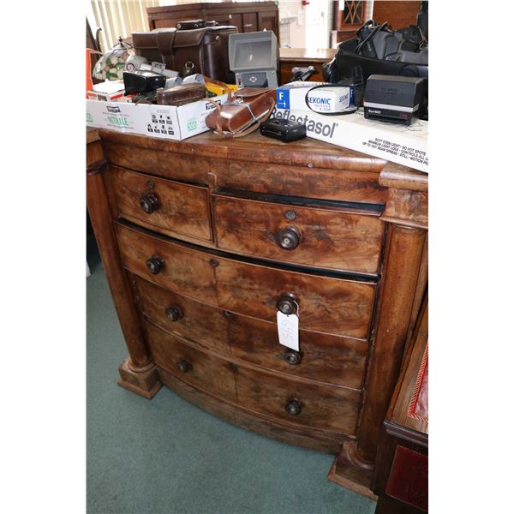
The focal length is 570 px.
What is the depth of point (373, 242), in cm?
139.9
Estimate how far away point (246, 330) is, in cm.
174.6
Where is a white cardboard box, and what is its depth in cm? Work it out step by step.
Position in the image: (367, 134)
Edges: (274, 112), (427, 150)
Apparent size = sqrt((427 - 274)^2 + (150 - 112)^2) = 158 px
Actual size ≈ 36.1 cm
Distance from the camera = focal length * actual size / apparent size = 570 * 36.1 / 158 = 130.2 cm
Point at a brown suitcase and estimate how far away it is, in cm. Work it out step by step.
Position in the image: (188, 50)
Edges: (132, 41), (228, 56)
Apparent size = sqrt((228 - 132)^2 + (56 - 41)^2) = 97 px
Actual size ≈ 31.3 cm
Distance from the camera = focal length * actual size / apparent size = 570 * 31.3 / 97 = 183.9 cm
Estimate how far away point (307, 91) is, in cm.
143.8
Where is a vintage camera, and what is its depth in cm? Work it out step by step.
Position in the image: (283, 129)
Edges: (260, 127), (306, 133)
Apparent size = sqrt((306 - 260)^2 + (133 - 127)^2) = 46 px
Actual size ≈ 11.5 cm
Distance from the camera = focal length * actual size / apparent size = 570 * 11.5 / 46 = 142.5 cm
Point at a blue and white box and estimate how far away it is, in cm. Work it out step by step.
Position in the image: (314, 98)
Edges: (277, 96), (353, 98)
Apparent size = sqrt((353 - 277)^2 + (98 - 96)^2) = 76 px
Actual size ≈ 19.3 cm
Distance from the camera = focal length * actual size / apparent size = 570 * 19.3 / 76 = 144.8 cm
